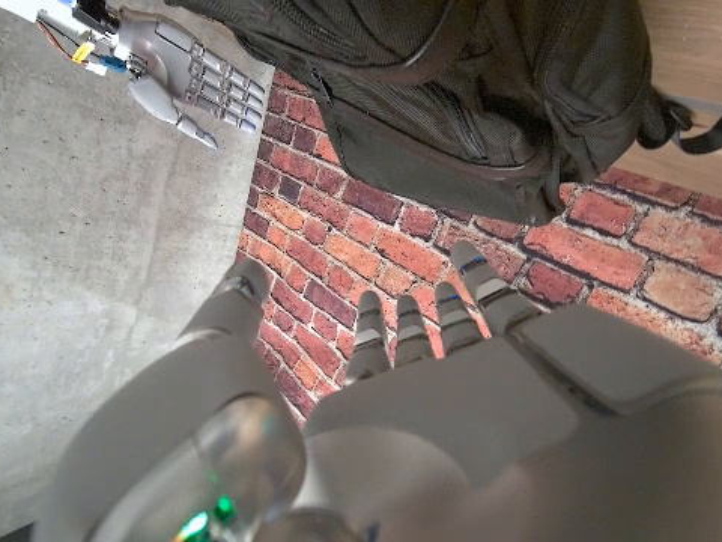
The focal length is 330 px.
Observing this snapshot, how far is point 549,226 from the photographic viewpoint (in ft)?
2.015

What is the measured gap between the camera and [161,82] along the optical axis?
1.559 ft

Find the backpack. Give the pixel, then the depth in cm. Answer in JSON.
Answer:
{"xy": [492, 76], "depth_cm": 18.3}

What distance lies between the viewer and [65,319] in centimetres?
95.6

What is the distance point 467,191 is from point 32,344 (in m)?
1.180

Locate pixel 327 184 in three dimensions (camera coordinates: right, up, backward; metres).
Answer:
(-0.093, 0.218, -0.928)

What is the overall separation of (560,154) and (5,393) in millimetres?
1362

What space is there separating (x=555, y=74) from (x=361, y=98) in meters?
0.193

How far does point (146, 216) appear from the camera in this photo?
1009 millimetres

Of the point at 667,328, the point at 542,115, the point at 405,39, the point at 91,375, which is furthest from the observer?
the point at 91,375

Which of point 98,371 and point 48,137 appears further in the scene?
point 98,371

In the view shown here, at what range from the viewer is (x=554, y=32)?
161mm

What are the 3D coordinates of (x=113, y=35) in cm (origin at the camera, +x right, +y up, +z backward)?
(-31.1, 27.1, -42.8)

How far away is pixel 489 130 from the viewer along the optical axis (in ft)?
0.739

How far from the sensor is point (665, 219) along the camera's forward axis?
53.4 centimetres

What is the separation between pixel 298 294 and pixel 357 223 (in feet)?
0.894

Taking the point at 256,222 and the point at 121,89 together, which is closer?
the point at 121,89

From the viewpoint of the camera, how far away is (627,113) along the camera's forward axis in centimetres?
21.2
